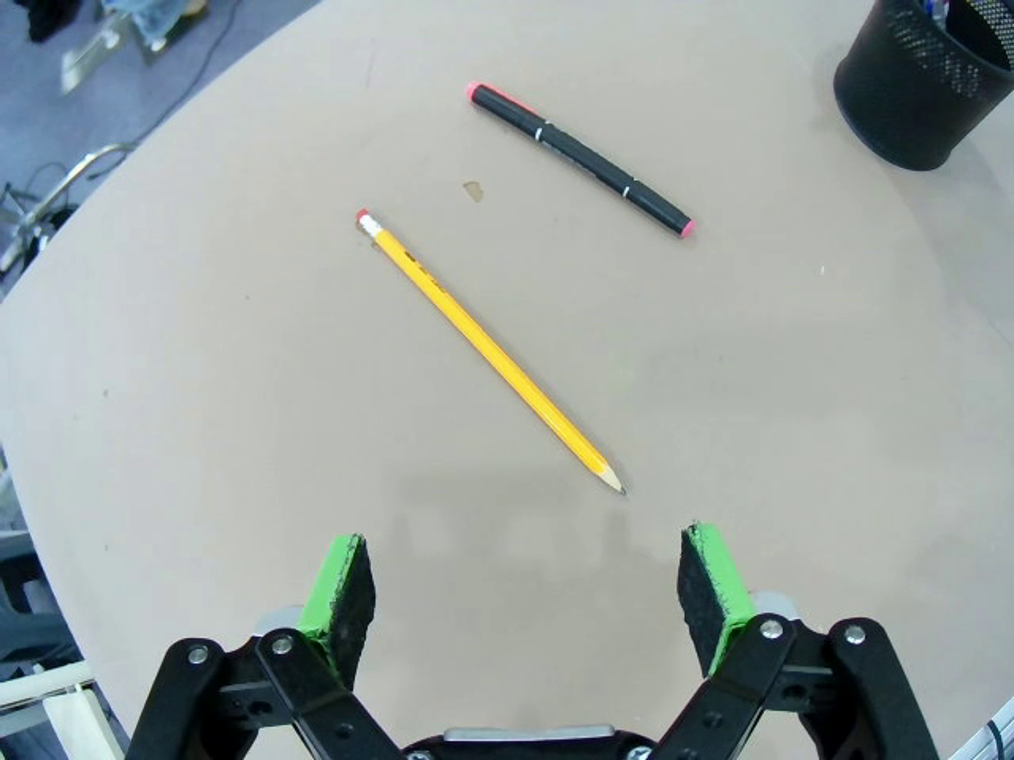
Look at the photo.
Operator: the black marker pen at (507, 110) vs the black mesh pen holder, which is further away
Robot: the black marker pen
